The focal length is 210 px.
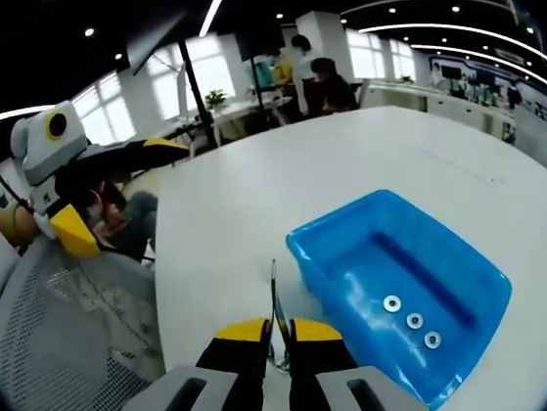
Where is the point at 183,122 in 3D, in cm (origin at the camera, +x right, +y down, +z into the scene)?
(-34.9, -32.7, 70.6)

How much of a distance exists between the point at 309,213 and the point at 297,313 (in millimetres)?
144

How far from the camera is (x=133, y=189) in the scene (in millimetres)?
3098

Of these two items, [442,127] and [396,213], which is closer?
[396,213]

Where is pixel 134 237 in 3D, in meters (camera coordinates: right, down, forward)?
(-0.618, 0.130, 0.759)

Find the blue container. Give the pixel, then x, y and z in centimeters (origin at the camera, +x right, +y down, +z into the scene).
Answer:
(347,262), at (7.4, 5.6, 19.0)

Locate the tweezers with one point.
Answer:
(274,296)

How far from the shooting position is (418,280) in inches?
5.91

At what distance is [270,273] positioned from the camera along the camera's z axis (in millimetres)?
205

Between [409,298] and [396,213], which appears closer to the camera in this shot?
[409,298]

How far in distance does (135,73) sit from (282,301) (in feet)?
3.815

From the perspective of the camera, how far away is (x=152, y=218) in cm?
83.8

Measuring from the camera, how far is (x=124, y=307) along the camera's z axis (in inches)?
6.85

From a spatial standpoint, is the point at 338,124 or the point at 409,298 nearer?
the point at 409,298

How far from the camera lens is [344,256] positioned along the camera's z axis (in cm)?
19.6

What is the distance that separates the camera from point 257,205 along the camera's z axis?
0.320 metres

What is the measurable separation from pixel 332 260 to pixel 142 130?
4.322 meters

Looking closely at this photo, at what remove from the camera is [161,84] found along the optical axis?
305.5cm

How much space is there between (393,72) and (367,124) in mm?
6120
